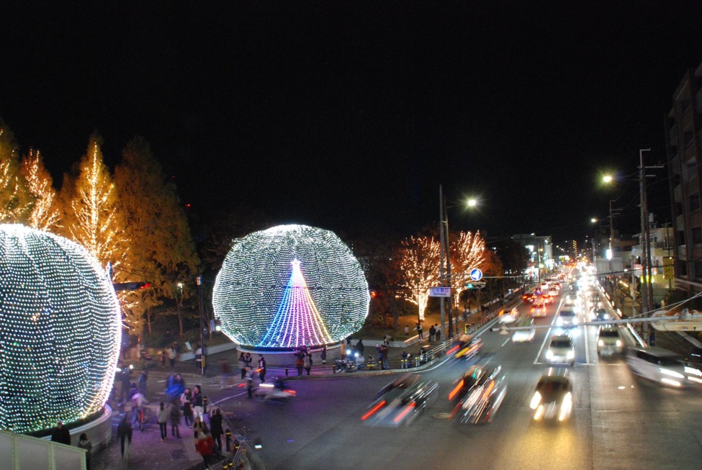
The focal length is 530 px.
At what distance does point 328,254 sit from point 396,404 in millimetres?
11623

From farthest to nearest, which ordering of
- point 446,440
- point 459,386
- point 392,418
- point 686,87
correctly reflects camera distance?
point 686,87, point 459,386, point 392,418, point 446,440

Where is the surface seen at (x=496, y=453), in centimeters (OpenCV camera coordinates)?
(328, 493, 1205)

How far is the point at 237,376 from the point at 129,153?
13.8 metres

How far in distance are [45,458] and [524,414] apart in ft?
40.0

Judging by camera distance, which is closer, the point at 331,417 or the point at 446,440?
the point at 446,440

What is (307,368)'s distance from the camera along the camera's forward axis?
970 inches

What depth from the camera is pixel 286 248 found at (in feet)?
88.6

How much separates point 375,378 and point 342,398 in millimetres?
4333

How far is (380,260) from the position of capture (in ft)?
134

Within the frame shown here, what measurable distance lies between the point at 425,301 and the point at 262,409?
26138 millimetres

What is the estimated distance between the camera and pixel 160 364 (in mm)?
28522

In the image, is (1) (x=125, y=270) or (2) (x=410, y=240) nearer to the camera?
(1) (x=125, y=270)

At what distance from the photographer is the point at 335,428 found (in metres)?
15.0

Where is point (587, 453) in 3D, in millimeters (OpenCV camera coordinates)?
(5169, 4776, 11675)

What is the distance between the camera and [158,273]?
31.6 meters

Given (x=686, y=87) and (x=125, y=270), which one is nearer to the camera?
(x=125, y=270)

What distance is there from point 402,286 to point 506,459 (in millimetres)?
27461

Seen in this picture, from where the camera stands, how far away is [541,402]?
16.3 meters

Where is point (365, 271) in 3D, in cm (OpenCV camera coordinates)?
(112, 286, 4145)

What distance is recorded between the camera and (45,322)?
11318 millimetres

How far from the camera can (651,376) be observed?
1949 cm

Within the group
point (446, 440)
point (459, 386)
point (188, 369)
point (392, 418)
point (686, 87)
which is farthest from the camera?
point (686, 87)
